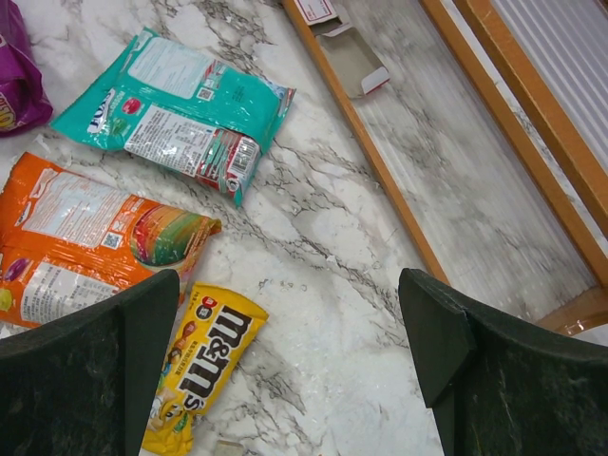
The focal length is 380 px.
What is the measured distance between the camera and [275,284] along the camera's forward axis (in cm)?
32.5

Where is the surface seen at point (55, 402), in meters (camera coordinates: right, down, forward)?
(-0.050, 0.034, 0.073)

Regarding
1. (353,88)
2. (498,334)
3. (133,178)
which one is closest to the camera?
(498,334)

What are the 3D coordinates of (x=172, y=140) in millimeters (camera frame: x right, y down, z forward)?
(-111, -75, 310)

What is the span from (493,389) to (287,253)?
0.262 meters

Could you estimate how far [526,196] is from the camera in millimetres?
400

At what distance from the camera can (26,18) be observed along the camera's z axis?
1.161 ft

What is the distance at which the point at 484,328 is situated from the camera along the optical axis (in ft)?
0.280

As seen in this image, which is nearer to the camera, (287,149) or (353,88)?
(287,149)

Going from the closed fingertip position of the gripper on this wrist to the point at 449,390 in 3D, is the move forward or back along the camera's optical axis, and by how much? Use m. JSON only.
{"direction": "back", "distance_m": 0.048}

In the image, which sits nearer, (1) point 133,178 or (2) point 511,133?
(1) point 133,178

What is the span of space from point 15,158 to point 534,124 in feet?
1.310

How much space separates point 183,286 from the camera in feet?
0.954

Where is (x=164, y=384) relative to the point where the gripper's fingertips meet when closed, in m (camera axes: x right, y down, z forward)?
(-0.091, 0.089, 0.108)

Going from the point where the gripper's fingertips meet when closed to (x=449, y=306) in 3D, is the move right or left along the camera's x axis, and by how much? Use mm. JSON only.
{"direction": "right", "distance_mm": 46}

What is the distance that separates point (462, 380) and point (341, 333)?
235 mm

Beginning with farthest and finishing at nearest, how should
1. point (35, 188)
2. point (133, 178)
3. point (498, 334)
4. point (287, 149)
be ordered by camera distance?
point (287, 149) > point (133, 178) > point (35, 188) > point (498, 334)

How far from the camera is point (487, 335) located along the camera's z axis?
82 mm

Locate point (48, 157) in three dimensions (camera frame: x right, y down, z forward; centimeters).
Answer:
(-22.2, -6.3, 32.0)

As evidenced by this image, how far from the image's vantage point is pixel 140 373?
0.112 metres

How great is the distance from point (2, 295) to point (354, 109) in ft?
1.043

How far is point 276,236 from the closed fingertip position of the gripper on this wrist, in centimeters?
19.0

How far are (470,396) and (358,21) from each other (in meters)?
0.445

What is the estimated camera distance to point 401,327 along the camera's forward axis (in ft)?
1.098

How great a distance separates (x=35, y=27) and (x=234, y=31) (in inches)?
7.36

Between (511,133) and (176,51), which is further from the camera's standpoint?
(511,133)

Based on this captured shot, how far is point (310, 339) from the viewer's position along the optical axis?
0.317 meters
